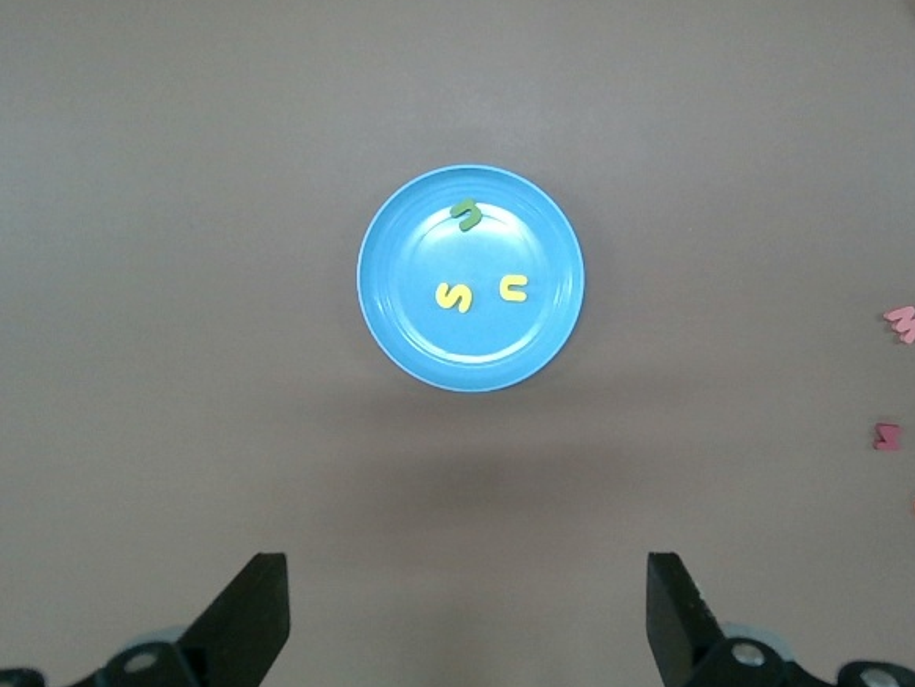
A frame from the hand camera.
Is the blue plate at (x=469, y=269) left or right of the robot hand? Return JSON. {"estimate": "left"}
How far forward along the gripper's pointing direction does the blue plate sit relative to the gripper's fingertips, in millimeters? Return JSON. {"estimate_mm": 392}
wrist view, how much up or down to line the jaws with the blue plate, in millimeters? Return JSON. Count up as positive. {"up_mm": 87}
